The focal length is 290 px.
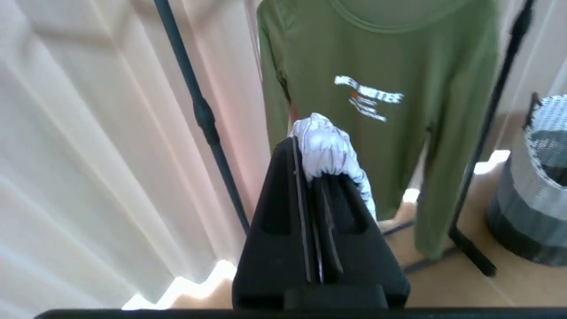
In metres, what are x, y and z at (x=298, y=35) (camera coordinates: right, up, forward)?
(0.039, 0.246, 0.561)

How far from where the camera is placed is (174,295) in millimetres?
1195

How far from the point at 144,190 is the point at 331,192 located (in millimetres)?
788

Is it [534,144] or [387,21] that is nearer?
[387,21]

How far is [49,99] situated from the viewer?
0.604 metres

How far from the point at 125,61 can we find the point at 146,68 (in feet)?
0.154

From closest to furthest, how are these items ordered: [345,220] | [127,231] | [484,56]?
[345,220] → [484,56] → [127,231]

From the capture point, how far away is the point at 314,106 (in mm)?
650

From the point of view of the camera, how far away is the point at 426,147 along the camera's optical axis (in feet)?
1.896

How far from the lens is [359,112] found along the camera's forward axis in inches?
23.97

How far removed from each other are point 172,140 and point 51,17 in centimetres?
35.7

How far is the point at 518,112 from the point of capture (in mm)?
1146

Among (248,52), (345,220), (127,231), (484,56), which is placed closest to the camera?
(345,220)

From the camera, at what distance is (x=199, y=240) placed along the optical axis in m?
1.050

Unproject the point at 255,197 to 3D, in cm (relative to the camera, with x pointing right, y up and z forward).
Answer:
(-8.0, -13.0, 102.5)

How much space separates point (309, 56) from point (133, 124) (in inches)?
17.56

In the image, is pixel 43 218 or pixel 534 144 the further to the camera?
pixel 534 144

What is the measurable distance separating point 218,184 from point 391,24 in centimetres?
63.3

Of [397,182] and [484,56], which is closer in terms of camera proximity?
[484,56]

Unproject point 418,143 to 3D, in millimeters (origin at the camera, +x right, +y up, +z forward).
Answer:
(280, 33, 569)

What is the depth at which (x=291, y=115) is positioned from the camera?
2.371ft

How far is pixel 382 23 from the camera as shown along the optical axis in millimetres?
475

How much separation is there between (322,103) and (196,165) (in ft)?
1.318
